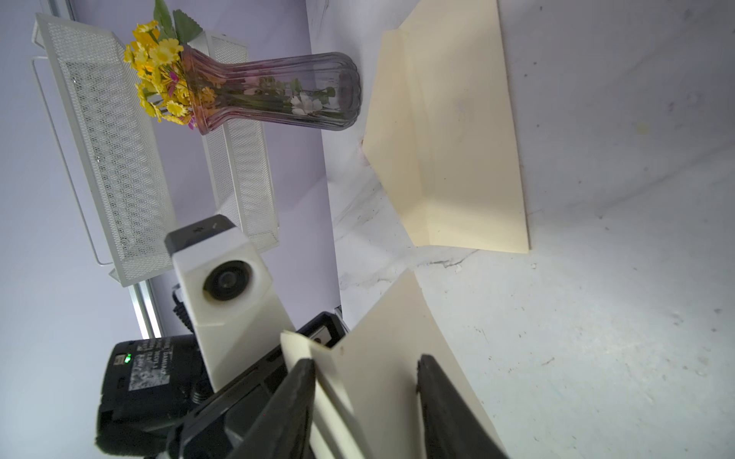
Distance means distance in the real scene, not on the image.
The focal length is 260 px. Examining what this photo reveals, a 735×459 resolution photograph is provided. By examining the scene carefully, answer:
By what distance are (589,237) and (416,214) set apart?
0.508 ft

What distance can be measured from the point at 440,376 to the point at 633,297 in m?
0.139

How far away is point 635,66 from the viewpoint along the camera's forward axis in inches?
4.95

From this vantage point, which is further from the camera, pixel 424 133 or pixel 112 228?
pixel 112 228

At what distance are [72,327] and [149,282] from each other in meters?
0.137

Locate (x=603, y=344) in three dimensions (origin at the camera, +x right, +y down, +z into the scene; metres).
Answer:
(0.148, 0.069, 0.158)

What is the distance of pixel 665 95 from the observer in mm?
119

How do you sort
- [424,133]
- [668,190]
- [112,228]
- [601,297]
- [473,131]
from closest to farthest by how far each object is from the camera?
1. [668,190]
2. [601,297]
3. [473,131]
4. [424,133]
5. [112,228]

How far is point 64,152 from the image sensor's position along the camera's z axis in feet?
1.422

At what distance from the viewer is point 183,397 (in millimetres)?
173

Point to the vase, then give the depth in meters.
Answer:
[278,91], 0.348 meters

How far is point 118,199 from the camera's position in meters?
0.397

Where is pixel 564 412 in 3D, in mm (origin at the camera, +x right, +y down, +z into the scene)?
(146, 128, 186)

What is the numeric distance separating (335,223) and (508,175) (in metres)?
0.446

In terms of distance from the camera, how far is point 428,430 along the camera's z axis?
83mm

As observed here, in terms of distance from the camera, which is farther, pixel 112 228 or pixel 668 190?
pixel 112 228

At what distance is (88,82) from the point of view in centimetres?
34.7

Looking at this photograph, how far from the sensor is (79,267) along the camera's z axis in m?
0.469
